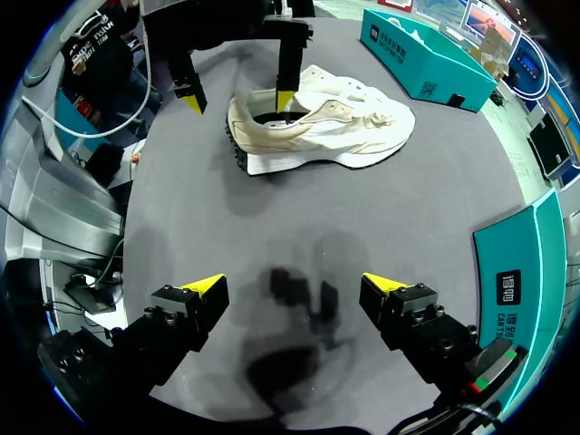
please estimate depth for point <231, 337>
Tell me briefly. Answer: The camera is 20.2 centimetres from point <231, 337>.
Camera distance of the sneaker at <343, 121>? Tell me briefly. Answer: The depth is 20.4 centimetres.
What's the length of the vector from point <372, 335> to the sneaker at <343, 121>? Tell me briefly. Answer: Roughly 27.1 centimetres.
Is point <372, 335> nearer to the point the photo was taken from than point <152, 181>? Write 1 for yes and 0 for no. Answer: 1
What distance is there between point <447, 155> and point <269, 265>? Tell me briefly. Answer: Straight line: 37.7 centimetres.
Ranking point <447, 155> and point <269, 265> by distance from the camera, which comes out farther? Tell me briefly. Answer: Point <447, 155> lies farther out.
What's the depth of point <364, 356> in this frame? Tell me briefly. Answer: 18.4 centimetres.
